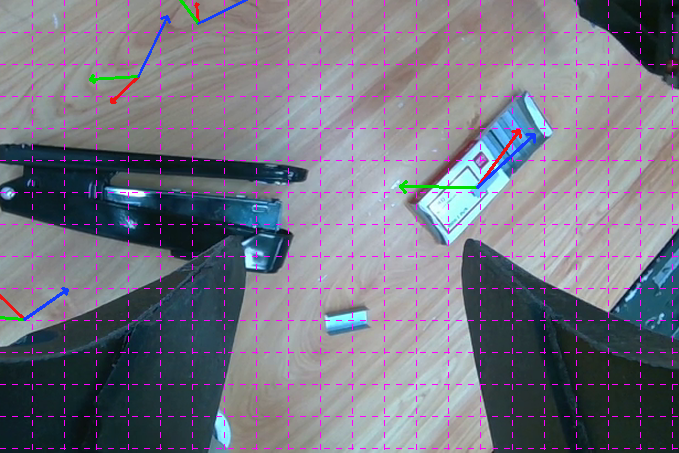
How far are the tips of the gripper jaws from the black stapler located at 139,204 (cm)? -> roughly 15.2 cm
